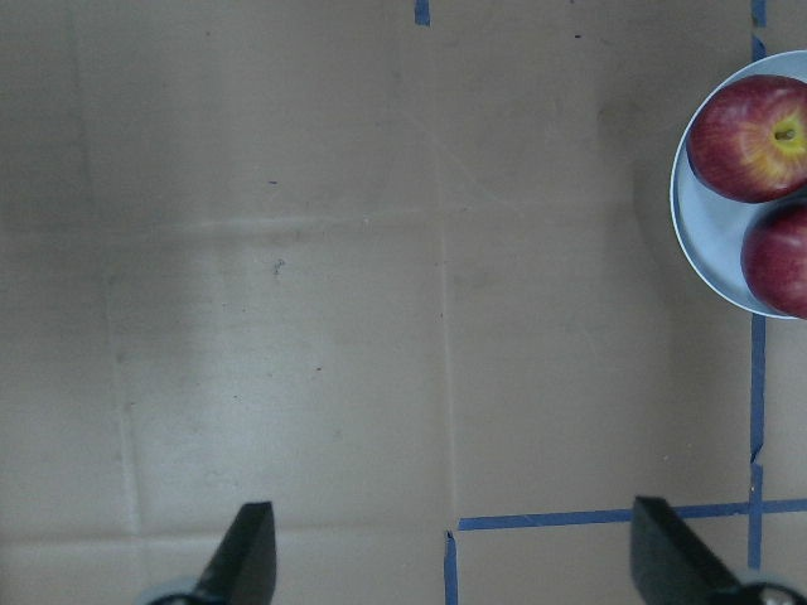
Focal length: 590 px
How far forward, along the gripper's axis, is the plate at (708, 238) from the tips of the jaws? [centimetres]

26.8

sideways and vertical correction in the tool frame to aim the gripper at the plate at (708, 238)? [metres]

right: 0.202; up: 0.074

